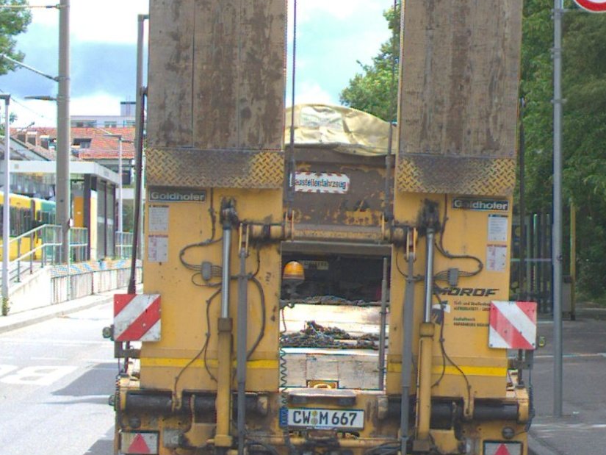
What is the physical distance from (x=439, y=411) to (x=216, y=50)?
7.91 ft

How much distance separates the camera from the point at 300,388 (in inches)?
572

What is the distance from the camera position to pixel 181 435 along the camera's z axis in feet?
47.8

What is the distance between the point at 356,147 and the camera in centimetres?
2546

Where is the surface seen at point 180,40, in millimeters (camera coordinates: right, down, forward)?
(-691, -1046, 14204)

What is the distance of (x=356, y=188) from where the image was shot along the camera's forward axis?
25.5 metres

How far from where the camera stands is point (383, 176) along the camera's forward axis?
83.8 feet

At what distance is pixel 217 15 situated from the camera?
14200mm

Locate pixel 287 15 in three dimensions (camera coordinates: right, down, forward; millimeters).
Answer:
(-88, -1184, 14208)

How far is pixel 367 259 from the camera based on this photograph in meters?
25.5

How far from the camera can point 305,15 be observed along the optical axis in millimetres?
14207

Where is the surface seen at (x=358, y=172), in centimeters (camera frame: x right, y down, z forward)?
(57, -55, 2548)

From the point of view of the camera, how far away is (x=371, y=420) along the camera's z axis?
47.6 ft
